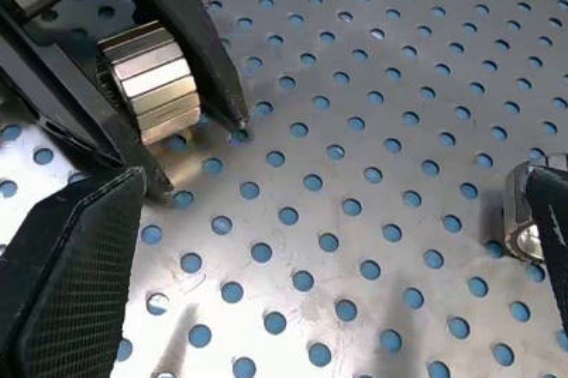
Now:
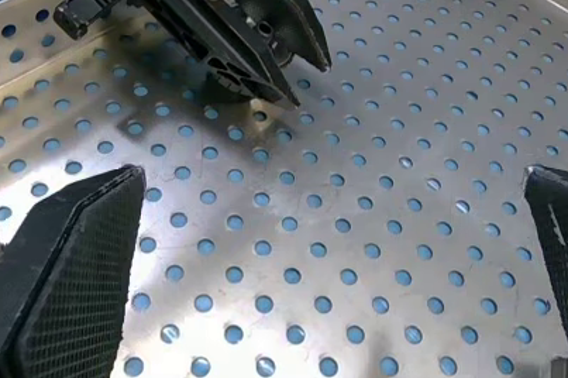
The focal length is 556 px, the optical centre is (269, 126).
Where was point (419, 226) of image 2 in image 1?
[366, 75]
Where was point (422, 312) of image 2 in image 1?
[379, 153]
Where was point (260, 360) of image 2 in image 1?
[217, 219]
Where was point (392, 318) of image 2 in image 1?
[349, 162]
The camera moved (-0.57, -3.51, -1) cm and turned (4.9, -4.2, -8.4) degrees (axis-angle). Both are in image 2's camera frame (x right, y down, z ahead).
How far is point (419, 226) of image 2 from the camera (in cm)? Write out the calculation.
Match in image 1: (366, 75)
Lens distortion: small
With the camera's turn undone = (366, 75) rotated by (-4.9, 4.2, 8.4) degrees = (411, 140)
Parallax in y = 140 − 226 = -86 px
Pixels from centre = 140 − 126 = 14 px
Depth = (focal length × move down − pixels from centre × move ahead) ÷ parallax = (556 × (-3.51) − 14 × (-1)) ÷ (-86) = (-1951.56 − (-14)) ÷ (-86) = -1937.56 ÷ (-86) = 22.5 cm
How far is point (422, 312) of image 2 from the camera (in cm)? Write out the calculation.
Match in image 1: (379, 153)
Lens distortion: small
With the camera's turn undone = (379, 153) rotated by (-4.9, 4.2, 8.4) degrees = (414, 221)
Parallax in y = 221 − 312 = -91 px
Pixels from centre = 221 − 126 = 95 px
Depth = (focal length × move down − pixels from centre × move ahead) ÷ parallax = (556 × (-3.51) − 95 × (-1)) ÷ (-91) = (-1951.56 − (-95)) ÷ (-91) = -1856.56 ÷ (-91) = 20.4 cm
